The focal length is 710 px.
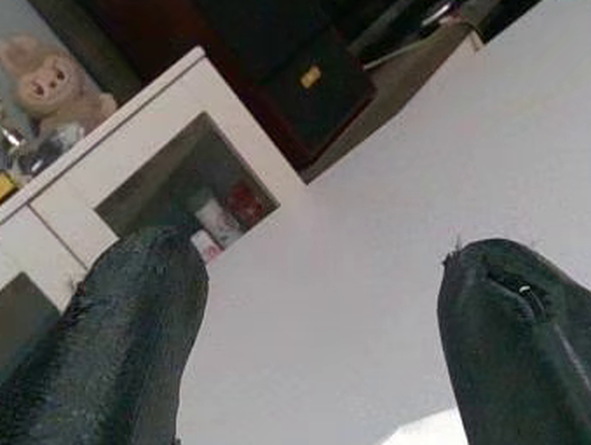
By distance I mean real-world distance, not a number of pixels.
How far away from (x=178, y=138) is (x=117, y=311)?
3.225 ft

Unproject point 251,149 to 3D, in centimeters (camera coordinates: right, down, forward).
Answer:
(-6.8, -11.0, 108.1)

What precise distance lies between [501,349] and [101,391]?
44 millimetres

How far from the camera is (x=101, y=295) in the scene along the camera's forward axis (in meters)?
0.077

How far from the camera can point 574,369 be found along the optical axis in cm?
6.8

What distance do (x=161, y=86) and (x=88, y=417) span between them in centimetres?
100.4

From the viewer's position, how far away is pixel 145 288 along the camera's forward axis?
0.080 m

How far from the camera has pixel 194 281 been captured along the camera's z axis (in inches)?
3.83

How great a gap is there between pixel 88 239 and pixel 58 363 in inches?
35.51

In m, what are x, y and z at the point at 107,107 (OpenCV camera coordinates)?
(-0.343, -0.208, 1.268)

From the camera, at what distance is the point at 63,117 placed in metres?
1.220

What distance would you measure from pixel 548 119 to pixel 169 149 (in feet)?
2.143

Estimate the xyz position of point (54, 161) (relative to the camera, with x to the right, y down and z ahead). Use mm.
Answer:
(-323, -81, 931)

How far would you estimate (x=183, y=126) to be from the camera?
1029 millimetres

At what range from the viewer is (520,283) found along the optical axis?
0.273 feet

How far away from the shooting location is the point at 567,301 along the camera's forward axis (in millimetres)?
78

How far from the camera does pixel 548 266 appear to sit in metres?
0.087

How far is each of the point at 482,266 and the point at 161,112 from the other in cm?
96.3
